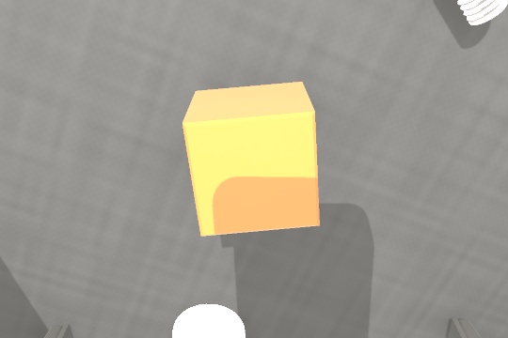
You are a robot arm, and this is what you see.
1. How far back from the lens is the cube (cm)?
about 8.6 centimeters
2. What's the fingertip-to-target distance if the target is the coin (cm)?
about 1.5 centimeters
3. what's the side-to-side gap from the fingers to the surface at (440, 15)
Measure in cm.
right by 3.9 centimeters
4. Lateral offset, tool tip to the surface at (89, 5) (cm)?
left by 3.4 centimeters
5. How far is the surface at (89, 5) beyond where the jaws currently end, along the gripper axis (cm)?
about 0.5 centimeters
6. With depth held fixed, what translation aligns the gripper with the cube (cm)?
left by 0.1 centimeters / up by 6.2 centimeters
